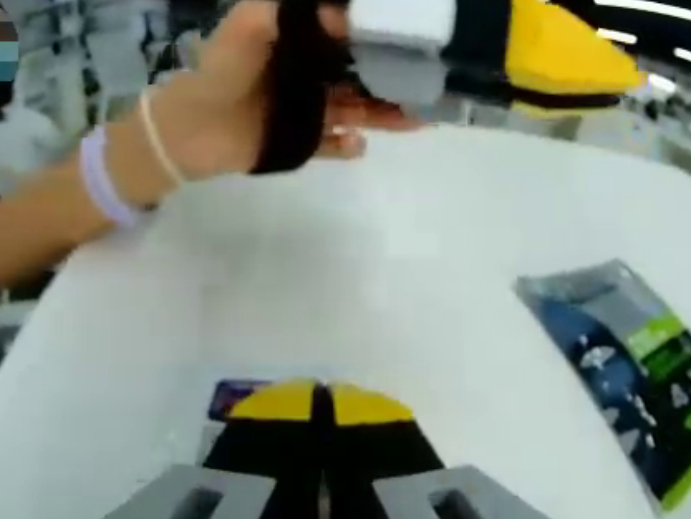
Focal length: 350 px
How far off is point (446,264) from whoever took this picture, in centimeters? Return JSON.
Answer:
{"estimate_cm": 20.4}
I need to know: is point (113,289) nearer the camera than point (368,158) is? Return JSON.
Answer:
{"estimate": true}
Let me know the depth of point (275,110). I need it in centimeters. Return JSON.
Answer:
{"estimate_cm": 15.4}
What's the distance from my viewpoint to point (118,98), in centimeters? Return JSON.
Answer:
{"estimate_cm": 135.1}
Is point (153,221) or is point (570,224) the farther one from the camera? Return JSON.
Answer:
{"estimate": "point (570,224)"}
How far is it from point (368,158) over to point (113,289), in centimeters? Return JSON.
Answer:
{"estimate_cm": 26.3}
